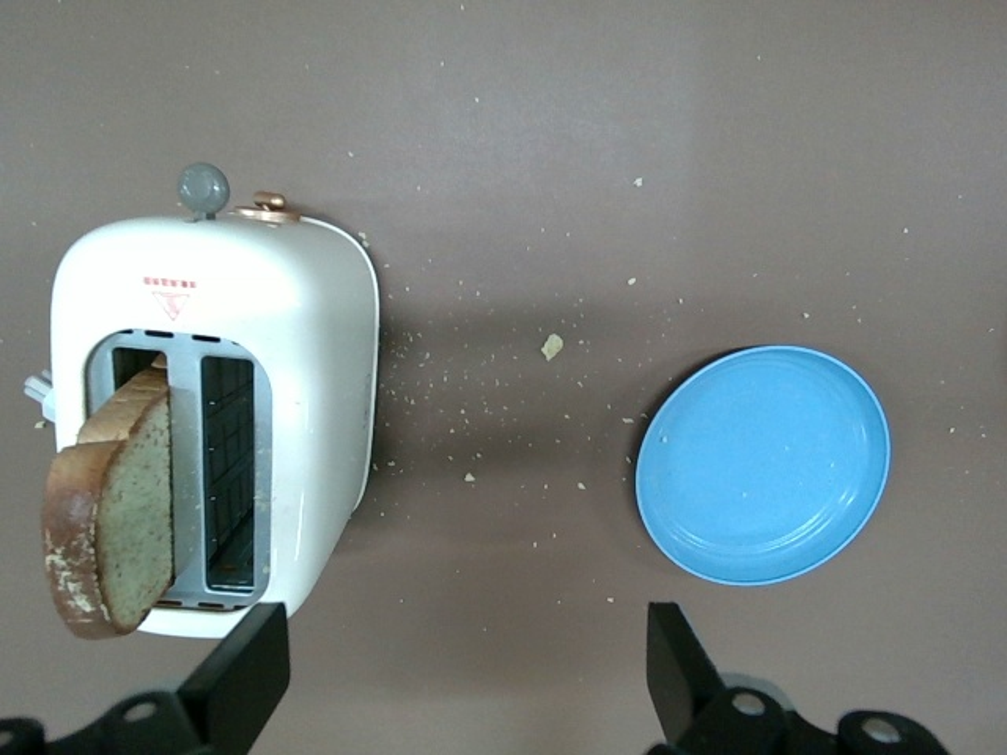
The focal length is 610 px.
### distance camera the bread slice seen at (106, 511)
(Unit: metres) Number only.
0.25

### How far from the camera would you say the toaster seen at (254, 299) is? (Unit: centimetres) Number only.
28

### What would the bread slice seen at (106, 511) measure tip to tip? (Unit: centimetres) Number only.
10

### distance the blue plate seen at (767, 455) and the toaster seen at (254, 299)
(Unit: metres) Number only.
0.39

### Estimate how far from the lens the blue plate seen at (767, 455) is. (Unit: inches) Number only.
19

